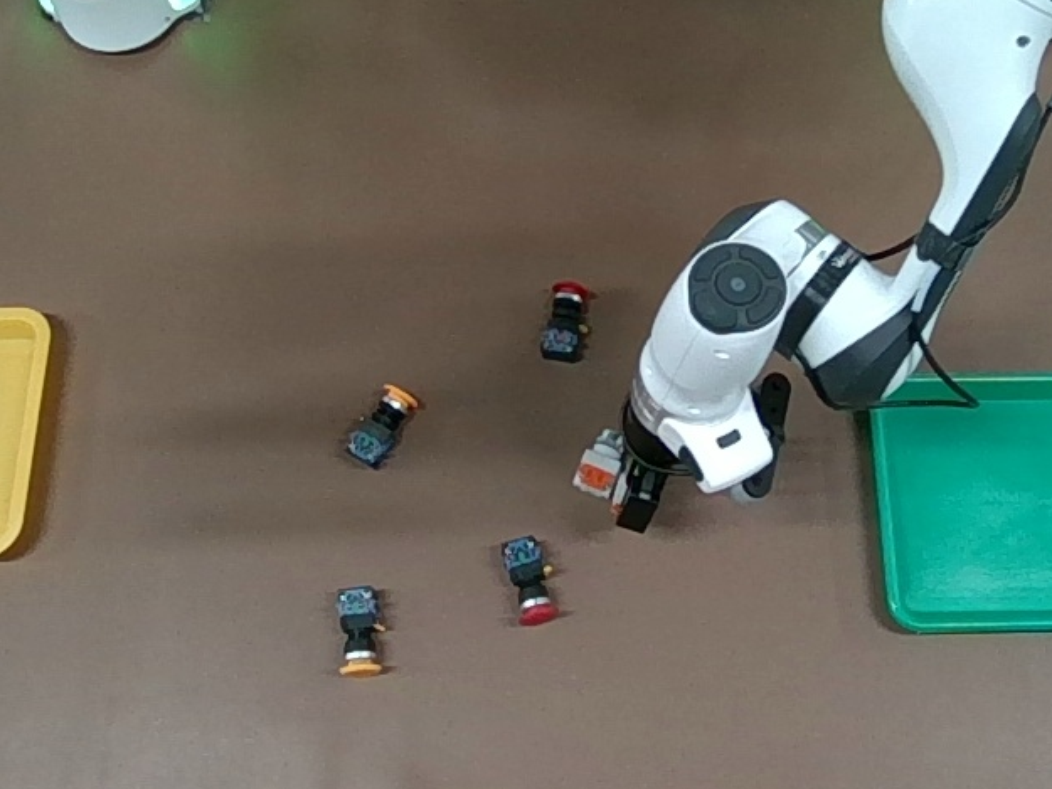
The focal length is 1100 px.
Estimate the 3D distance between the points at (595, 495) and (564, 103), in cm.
45.5
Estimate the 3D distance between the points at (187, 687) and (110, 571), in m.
0.14
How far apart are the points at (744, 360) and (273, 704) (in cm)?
57.0
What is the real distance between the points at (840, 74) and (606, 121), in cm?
27.7
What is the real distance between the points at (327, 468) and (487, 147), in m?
0.40
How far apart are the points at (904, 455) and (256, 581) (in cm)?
64.7
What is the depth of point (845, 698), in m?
1.01
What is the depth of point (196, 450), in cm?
110.5
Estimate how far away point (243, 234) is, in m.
1.19
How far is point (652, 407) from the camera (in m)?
0.87
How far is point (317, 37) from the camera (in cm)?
128.5
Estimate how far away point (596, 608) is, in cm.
105.1
